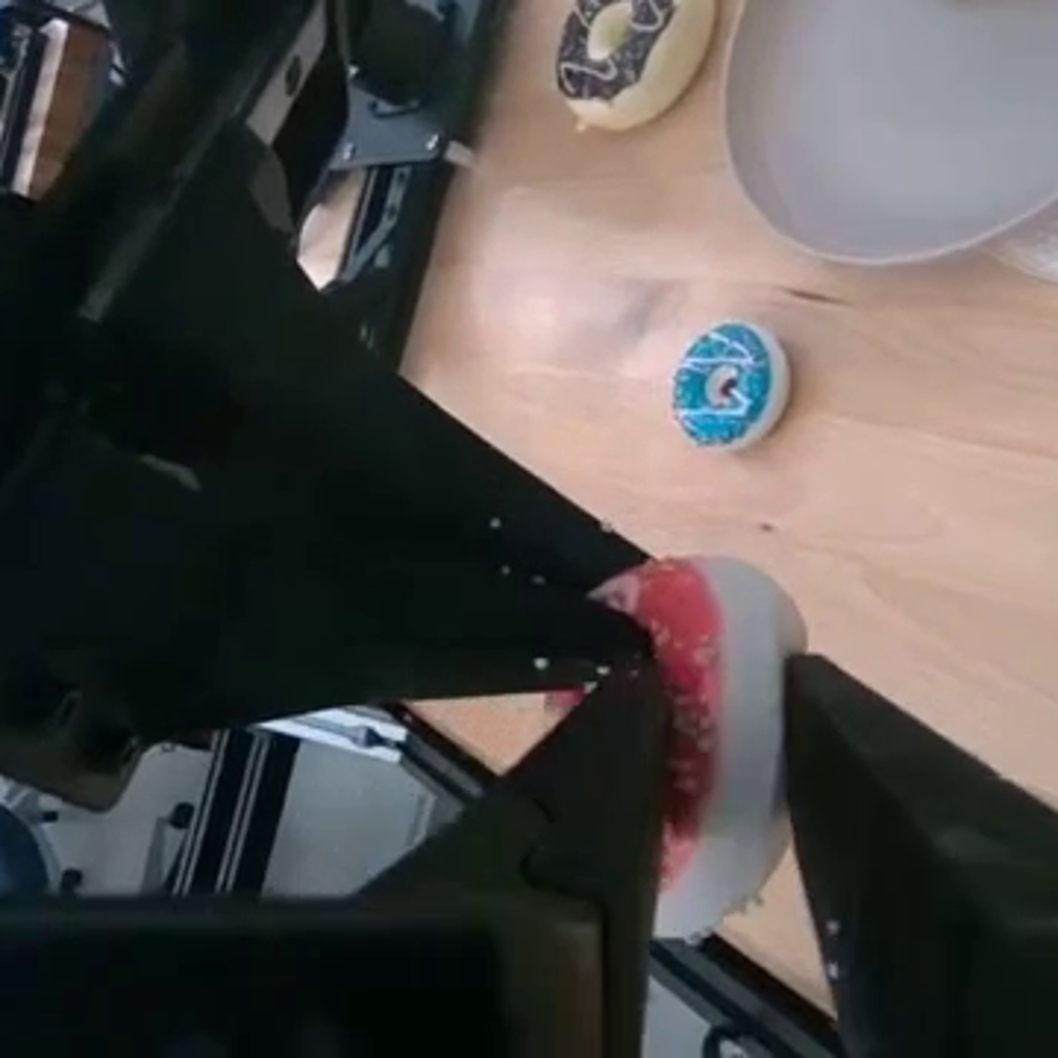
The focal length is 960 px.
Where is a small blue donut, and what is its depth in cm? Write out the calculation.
Location: (730, 371)
Edge pixels: (731, 324), (731, 448)
Apparent size = 448 - 324 = 124 px
Real size ≈ 4.7 cm
Distance = focal length × real size / apparent size = 960 × 4.7 / 124 = 36.4 cm
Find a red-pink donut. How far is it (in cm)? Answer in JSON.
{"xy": [712, 606], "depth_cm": 11.0}
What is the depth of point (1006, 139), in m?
0.308
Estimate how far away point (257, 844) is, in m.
0.584
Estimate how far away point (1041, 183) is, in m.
0.295
